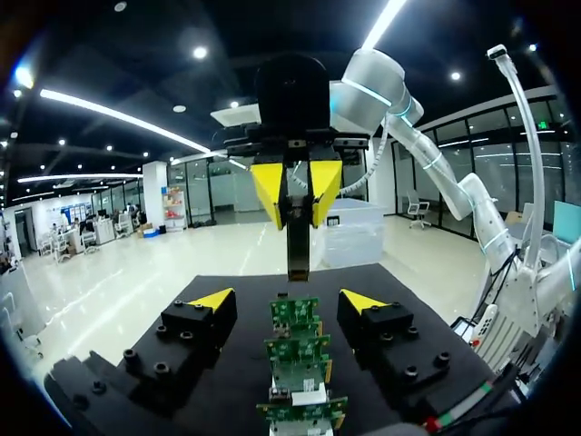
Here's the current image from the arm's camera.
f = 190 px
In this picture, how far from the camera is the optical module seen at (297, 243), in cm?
11.2cm.
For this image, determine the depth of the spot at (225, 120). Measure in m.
3.331m.
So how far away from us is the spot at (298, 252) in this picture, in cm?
11.3cm.
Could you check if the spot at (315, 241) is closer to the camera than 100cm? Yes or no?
No.
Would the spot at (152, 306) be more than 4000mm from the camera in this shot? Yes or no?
No.
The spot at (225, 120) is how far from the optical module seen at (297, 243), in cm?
405.8cm.
